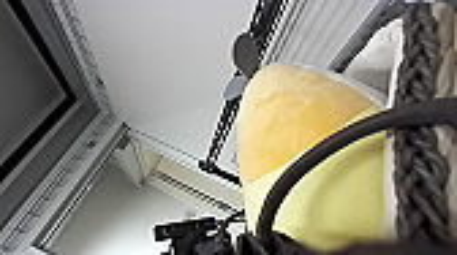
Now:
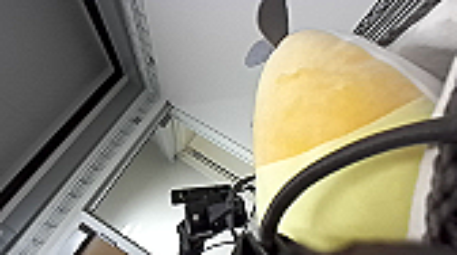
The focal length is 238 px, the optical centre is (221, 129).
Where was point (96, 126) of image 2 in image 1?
[47, 153]
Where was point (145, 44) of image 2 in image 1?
[91, 66]
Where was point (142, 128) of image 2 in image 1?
[97, 152]
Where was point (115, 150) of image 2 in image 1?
[68, 177]
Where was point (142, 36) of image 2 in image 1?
[87, 58]
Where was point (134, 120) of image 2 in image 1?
[88, 145]
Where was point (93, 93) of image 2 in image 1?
[44, 120]
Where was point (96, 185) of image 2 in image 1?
[47, 217]
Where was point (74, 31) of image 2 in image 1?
[18, 58]
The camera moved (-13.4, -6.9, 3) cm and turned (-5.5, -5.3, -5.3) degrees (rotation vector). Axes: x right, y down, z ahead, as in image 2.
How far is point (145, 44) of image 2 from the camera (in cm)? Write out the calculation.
In image 1: (91, 66)
Lens distortion: small
Corrected for the turn = (91, 66) rotated by (5.5, 5.3, 5.3) degrees = (122, 33)
Disparity in x = 122 − 145 = -23 px
Pixels from centre = 122 − 221 = -99 px
Depth = (focal length × move right − pixels from centre × move ahead) ÷ disparity = (238 × (-13.4) − (-99) × 3) ÷ (-23) = (-3189.2 − (-297)) ÷ (-23) = -2892.2 ÷ (-23) = 125.7 cm
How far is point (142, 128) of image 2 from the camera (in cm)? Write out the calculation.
In image 1: (97, 152)
Lens distortion: small
Corrected for the turn = (97, 152) rotated by (5.5, 5.3, 5.3) degrees = (124, 119)
Disparity in x = 124 − 142 = -18 px
Pixels from centre = 124 − 221 = -97 px
Depth = (focal length × move right − pixels from centre × move ahead) ÷ disparity = (238 × (-13.4) − (-97) × 3) ÷ (-18) = (-3189.2 − (-291)) ÷ (-18) = -2898.2 ÷ (-18) = 161.0 cm
